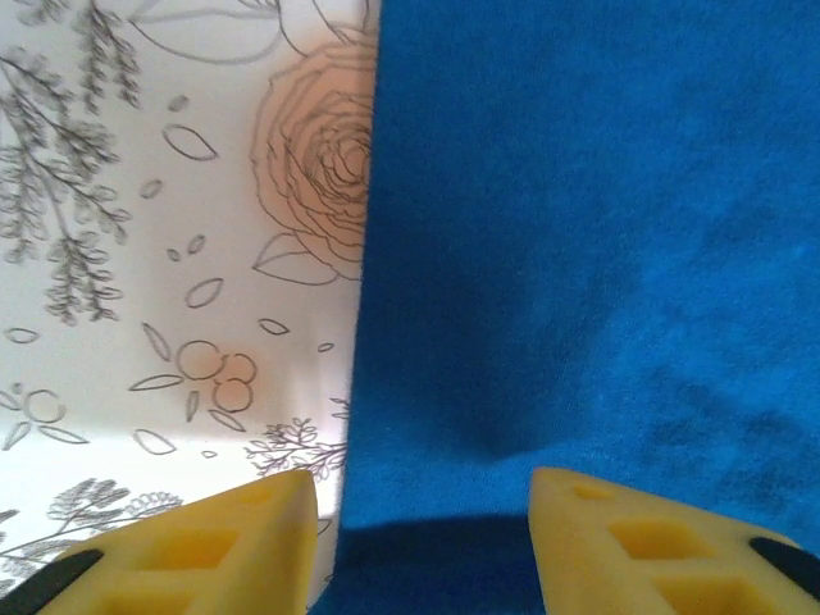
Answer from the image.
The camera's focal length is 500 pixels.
Relative to the gripper, is the blue cloth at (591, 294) on the left? (yes/no)
Answer:
No.
Tool tip moves 0.29 inches along its heading. Still short of the blue cloth afterwards? (yes/no)
Answer:
Yes.
